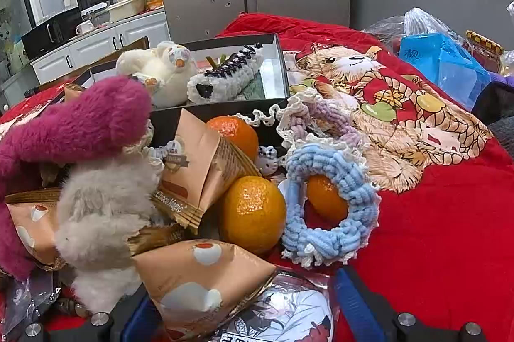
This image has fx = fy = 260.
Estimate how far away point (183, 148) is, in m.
0.11
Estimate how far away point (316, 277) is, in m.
0.12
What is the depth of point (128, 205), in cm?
10.1
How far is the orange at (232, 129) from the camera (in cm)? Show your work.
True size ≈ 3.1 cm
Opposite edges: (217, 117), (258, 148)
Size in pixels = √((258 − 217)² + (148 − 117)²) = 51 px
Depth = focal length × true size / size in pixels = 260 × 3.1 / 51 = 15.8 cm
